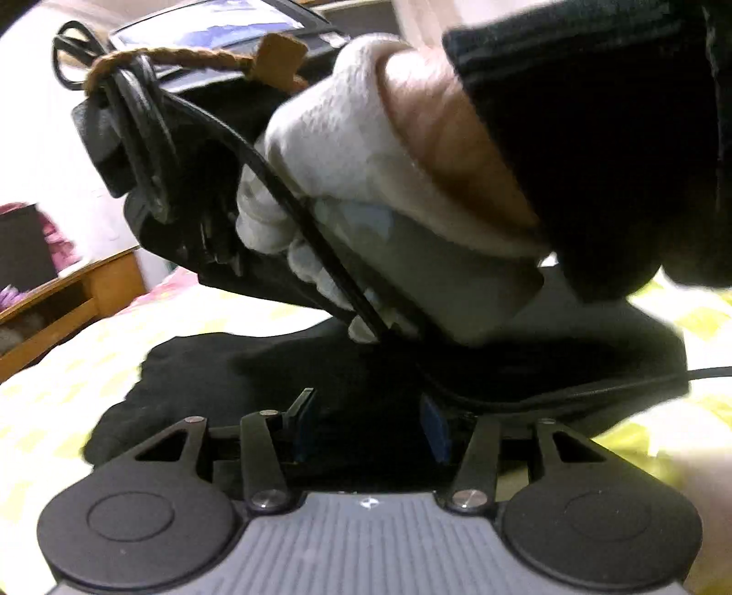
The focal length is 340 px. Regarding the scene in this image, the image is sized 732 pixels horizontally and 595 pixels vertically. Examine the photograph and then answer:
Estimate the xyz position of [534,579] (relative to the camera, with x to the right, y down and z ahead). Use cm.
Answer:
(2.7, 4.2, 4.0)

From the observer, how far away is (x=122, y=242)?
167.5 centimetres

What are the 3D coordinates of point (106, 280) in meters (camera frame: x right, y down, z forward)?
(-1.045, -0.170, 1.060)

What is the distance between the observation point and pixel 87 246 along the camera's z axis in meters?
1.37

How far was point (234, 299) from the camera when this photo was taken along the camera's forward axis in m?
0.49

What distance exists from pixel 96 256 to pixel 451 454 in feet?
6.90

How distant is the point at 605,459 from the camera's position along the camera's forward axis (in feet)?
0.22

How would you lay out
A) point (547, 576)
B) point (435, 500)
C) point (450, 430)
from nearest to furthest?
point (547, 576) < point (435, 500) < point (450, 430)

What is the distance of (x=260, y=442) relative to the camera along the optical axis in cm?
8.3

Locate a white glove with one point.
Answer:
(338,137)

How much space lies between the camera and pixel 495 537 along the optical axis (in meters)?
0.05

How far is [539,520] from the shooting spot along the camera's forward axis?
51mm

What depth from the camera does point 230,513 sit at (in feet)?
0.18

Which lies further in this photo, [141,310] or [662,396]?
[141,310]

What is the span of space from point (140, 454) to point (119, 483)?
1.5cm

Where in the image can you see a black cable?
[297,216]

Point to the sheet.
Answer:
[69,380]

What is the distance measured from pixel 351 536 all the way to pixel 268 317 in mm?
374

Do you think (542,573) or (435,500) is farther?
(435,500)

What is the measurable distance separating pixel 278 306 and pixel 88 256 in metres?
1.74

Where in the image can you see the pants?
(273, 365)
